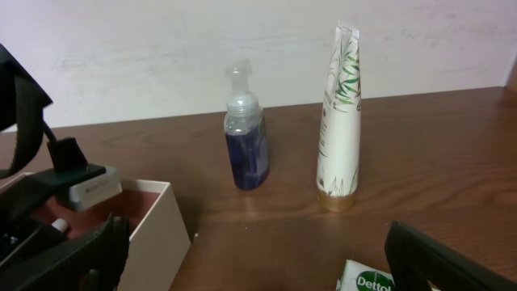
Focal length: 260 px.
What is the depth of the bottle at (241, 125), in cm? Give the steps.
True size ~ 5.3 cm
Edge pixels: (225, 128), (264, 121)
Size in the image = sqrt((264 - 225)**2 + (128 - 121)**2) = 40 px
Depth = focal length * true size / size in the image = 260 * 5.3 / 40 = 34.5 cm
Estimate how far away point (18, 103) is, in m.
0.16
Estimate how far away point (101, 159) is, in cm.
48.4
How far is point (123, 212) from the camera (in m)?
0.29
